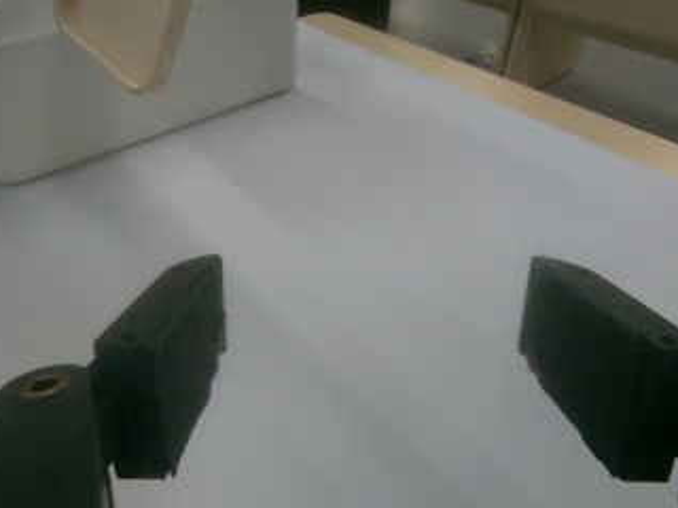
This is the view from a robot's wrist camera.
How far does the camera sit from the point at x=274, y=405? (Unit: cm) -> Roughly 20.9 cm from the viewpoint.
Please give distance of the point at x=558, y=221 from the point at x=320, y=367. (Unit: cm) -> Approximately 18.8 cm.
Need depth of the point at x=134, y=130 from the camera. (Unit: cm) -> It's about 35.3 cm away.
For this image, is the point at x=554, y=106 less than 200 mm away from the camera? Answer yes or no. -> No
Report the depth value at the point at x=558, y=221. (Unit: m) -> About 0.302 m.
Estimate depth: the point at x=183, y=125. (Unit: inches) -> The point at x=183, y=125 sits about 15.0 in away.
